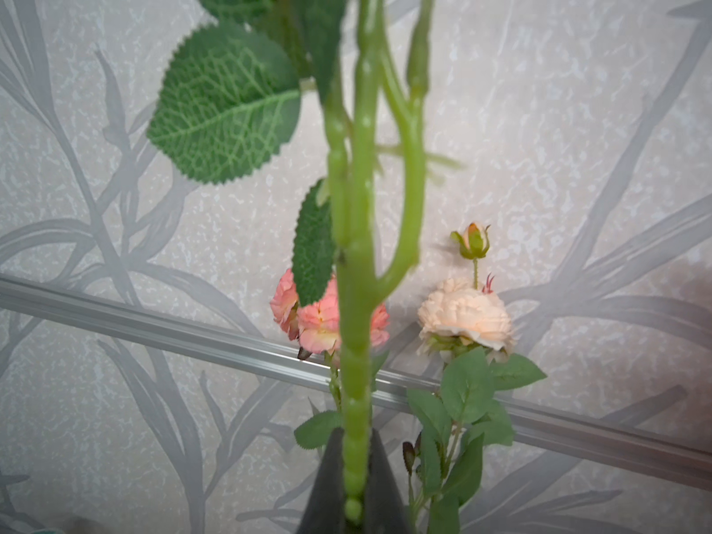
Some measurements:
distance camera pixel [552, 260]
331 millimeters
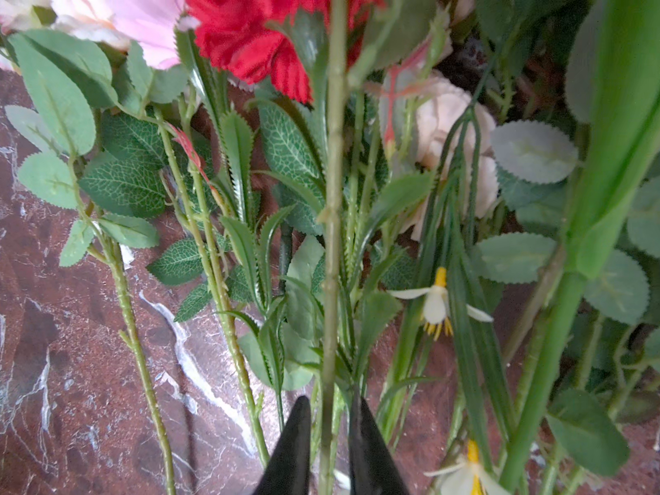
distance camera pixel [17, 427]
203 millimeters
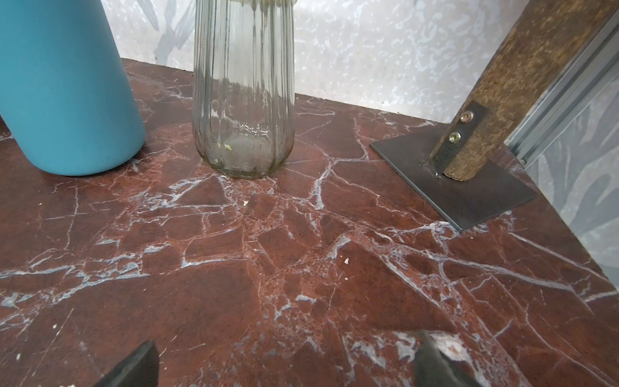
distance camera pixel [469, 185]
321 millimeters
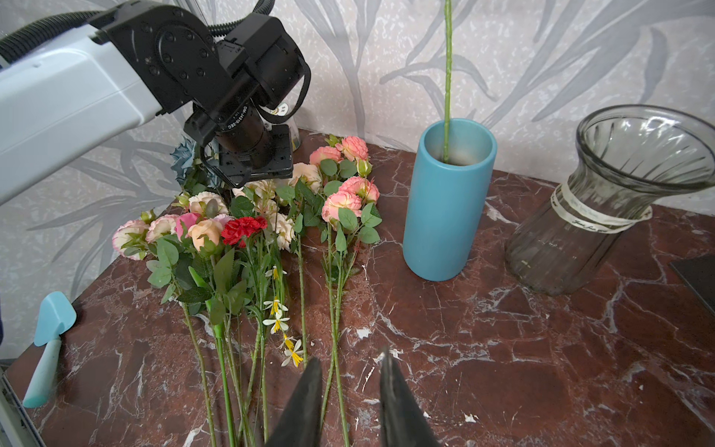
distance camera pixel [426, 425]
63 millimeters
